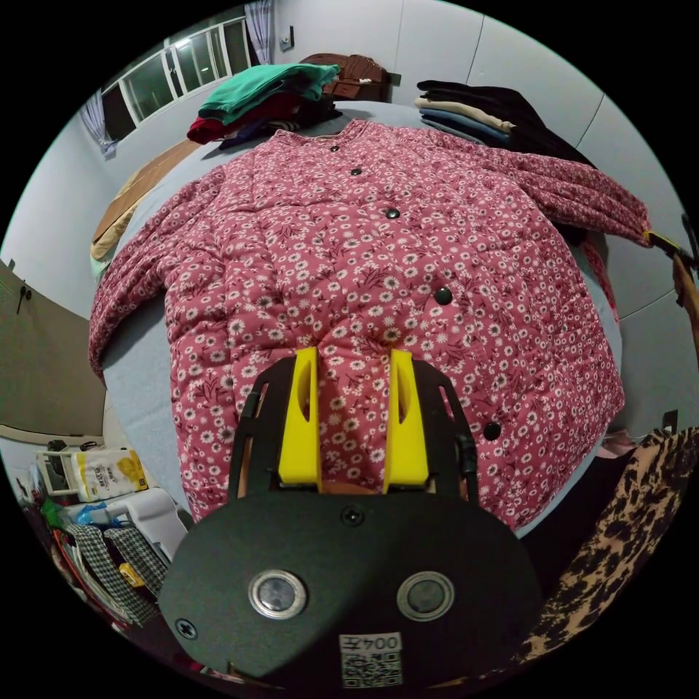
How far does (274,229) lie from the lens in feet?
0.69

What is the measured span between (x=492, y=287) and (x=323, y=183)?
0.27 metres

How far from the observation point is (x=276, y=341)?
182 mm

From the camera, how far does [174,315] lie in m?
0.17

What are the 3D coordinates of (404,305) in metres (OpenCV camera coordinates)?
(0.052, -0.050, 0.193)

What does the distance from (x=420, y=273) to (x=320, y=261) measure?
106mm

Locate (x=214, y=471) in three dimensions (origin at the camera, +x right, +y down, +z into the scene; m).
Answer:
(-0.126, 0.105, 0.146)

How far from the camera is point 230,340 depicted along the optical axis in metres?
0.18

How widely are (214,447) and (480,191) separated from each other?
51.2 cm

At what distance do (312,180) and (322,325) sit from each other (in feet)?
0.81

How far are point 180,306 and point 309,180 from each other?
0.834 ft

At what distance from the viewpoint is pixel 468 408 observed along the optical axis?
0.561 feet

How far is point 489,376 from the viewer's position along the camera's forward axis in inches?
7.02

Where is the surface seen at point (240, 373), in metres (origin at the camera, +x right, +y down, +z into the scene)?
(-0.102, 0.015, 0.172)

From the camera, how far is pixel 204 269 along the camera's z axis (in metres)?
0.18

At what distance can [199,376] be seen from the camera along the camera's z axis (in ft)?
0.54

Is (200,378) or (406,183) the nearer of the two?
(200,378)

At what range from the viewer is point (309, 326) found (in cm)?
18.6

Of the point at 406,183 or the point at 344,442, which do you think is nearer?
the point at 344,442

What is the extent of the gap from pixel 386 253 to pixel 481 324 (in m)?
0.13
